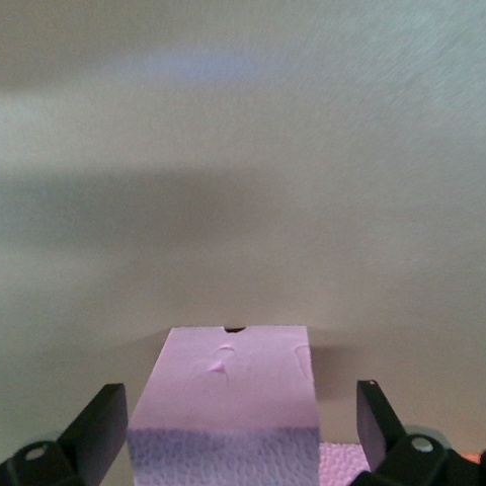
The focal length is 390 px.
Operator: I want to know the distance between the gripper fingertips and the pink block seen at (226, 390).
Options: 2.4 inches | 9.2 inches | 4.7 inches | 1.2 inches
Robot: 1.2 inches
